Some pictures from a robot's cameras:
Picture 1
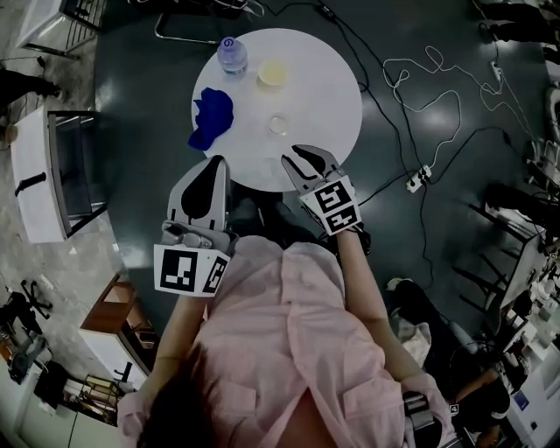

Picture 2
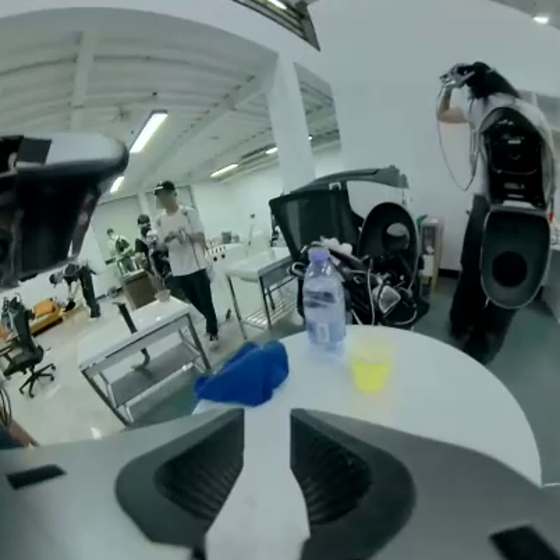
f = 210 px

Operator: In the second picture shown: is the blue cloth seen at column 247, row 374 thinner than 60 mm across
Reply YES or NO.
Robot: NO
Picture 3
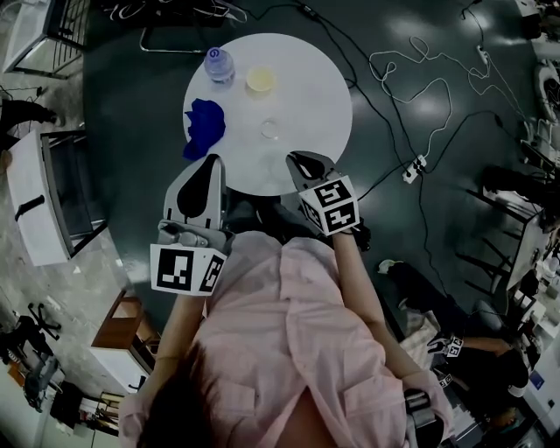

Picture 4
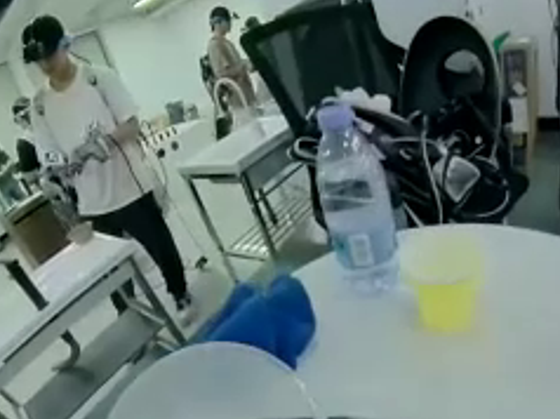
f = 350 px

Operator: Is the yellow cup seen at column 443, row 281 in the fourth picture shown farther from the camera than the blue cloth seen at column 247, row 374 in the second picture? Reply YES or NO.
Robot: NO
